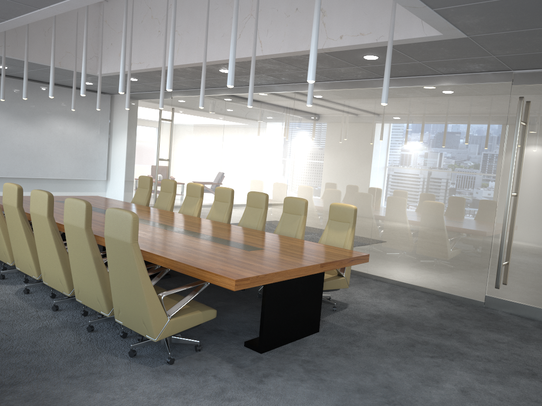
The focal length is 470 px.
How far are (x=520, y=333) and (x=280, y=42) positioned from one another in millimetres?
5088

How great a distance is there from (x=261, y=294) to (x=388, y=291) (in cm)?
225

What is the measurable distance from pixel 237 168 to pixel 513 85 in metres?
5.69

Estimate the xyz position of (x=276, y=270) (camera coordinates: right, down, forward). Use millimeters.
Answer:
(53, 642, 4466)

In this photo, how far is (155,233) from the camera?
5945 millimetres

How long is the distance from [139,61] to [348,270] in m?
5.83

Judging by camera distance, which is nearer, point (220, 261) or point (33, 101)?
point (220, 261)

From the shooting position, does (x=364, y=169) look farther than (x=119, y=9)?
No

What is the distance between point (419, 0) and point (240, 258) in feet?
9.88

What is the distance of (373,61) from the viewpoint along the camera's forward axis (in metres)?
6.89

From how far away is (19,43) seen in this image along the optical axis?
29.4 feet

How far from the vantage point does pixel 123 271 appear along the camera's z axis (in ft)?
13.5

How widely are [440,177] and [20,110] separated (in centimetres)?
1026

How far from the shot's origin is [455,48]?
19.1ft

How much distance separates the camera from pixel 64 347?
14.6 feet

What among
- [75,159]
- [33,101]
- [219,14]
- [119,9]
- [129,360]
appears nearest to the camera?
[129,360]

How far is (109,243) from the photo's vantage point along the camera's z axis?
4170mm

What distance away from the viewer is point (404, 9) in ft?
18.2

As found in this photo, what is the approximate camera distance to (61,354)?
4.31 metres

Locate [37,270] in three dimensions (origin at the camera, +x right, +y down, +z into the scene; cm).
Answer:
(-280, 82, 564)

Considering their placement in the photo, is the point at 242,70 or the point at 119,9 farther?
the point at 119,9

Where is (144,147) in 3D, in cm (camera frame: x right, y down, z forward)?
(-344, -152, 1279)

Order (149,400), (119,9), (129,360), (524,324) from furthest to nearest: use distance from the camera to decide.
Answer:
(119,9) → (524,324) → (129,360) → (149,400)
